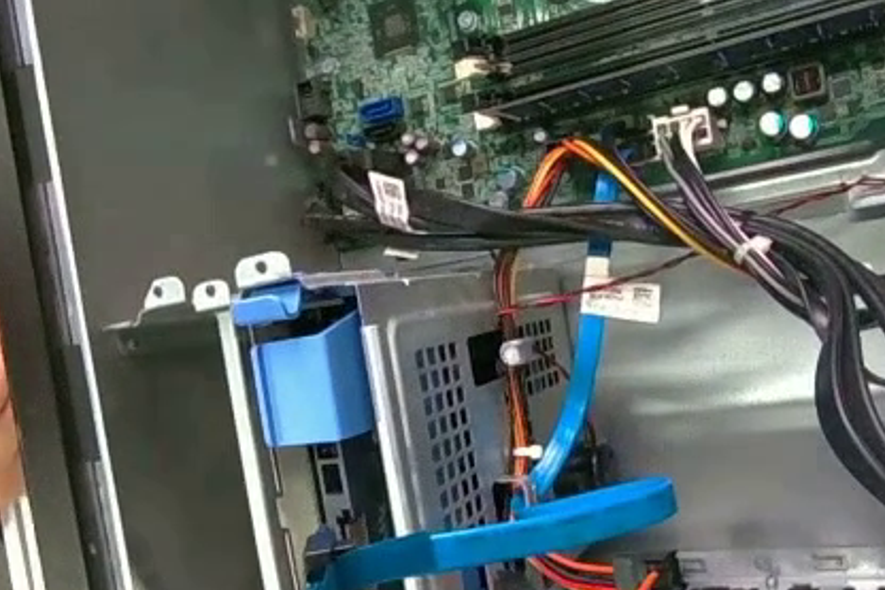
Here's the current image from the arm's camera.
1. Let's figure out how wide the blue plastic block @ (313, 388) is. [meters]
0.028
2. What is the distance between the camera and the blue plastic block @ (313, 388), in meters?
0.207
